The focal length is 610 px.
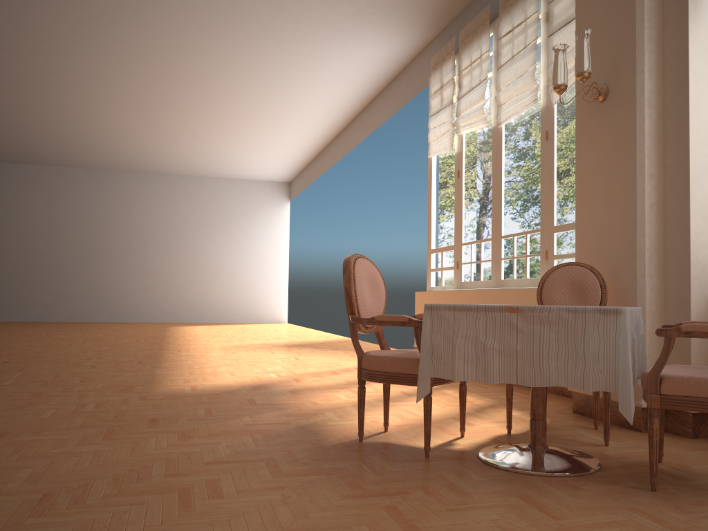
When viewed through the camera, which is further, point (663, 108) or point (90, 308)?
point (90, 308)

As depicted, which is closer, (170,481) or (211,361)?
(170,481)

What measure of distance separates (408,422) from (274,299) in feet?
45.9

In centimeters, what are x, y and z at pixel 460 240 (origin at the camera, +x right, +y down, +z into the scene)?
(115, -35, 661)

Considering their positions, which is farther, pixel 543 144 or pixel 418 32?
pixel 418 32

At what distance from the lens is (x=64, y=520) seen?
1880 millimetres

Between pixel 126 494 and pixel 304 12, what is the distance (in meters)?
6.24

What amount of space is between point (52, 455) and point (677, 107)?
3.55 metres

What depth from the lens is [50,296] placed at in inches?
616

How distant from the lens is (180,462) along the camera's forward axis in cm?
255

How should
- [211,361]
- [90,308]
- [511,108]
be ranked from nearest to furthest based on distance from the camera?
[511,108] < [211,361] < [90,308]

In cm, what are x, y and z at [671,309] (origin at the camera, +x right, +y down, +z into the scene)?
(172, 20, 332)

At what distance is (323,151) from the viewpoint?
13.6 meters

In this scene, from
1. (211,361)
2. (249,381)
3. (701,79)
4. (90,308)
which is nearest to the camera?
(701,79)

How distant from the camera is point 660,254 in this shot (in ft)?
11.1

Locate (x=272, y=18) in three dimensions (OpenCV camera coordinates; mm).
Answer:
(-961, -3012, 7251)

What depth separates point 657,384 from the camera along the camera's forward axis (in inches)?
89.0

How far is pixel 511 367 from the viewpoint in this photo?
2379 mm

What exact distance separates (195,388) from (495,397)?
2.22m

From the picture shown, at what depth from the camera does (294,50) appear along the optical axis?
26.8 ft

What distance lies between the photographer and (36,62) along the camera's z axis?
8.75 m

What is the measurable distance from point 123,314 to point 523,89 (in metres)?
13.4

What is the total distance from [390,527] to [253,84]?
28.4 ft
